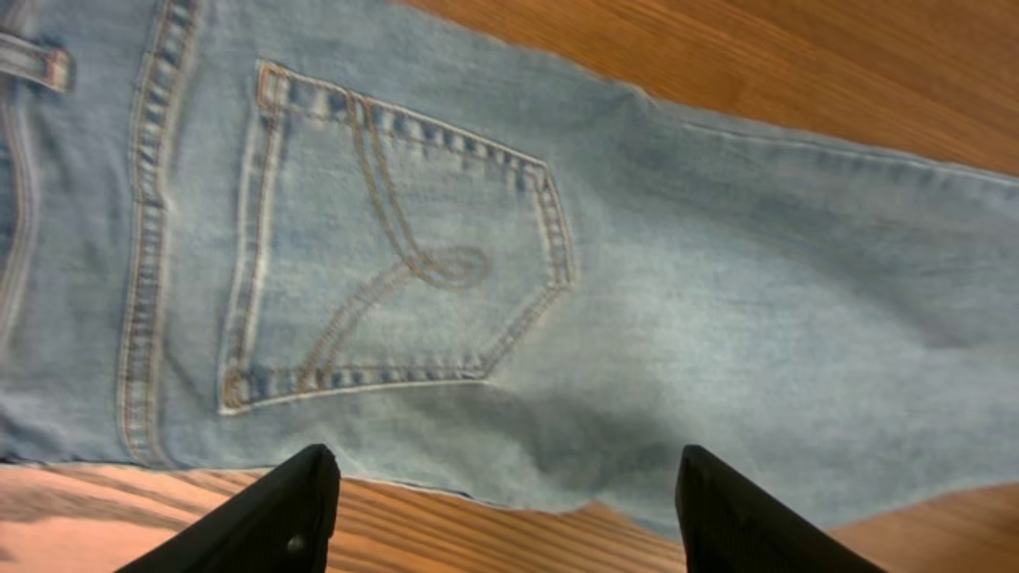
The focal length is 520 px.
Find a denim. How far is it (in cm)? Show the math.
Position in the image: (379, 244)
Opposite edges: (483, 502), (530, 51)
Size in the image = √((530 - 483)² + (502 - 51)²) = 453 px
Physical size ≈ 23.0 cm
Depth = focal length · physical size / size in the image = 520 · 23.0 / 453 = 26.4 cm
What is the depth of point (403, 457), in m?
0.26
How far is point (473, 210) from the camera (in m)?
0.25
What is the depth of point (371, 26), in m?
0.23
